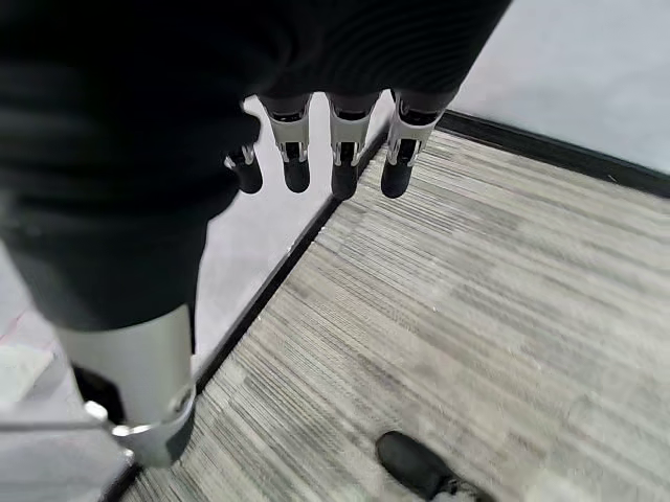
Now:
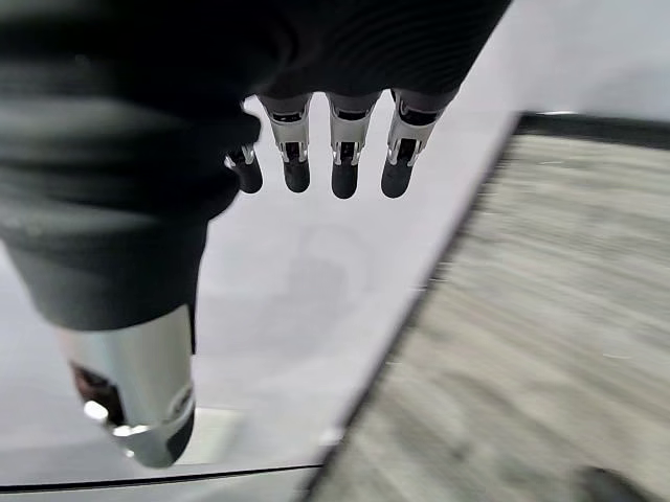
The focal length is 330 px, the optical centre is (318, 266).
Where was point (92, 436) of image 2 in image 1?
out of view
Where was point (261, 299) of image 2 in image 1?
hidden
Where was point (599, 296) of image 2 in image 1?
[436, 265]
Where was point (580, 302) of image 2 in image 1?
[422, 269]
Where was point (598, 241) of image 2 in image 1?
[444, 220]
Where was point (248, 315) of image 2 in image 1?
hidden
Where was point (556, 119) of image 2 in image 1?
hidden
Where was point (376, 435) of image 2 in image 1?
[232, 384]
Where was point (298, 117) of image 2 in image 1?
on the gripper
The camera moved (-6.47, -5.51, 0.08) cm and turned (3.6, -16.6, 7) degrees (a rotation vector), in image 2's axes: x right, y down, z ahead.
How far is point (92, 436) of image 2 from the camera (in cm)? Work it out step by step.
Same point in image 1: out of view, so can't triangulate
Depth by eye ≈ 38.7 cm
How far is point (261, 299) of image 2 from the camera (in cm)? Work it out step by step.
Same point in image 1: hidden, so can't triangulate
Depth by eye ≈ 46.2 cm
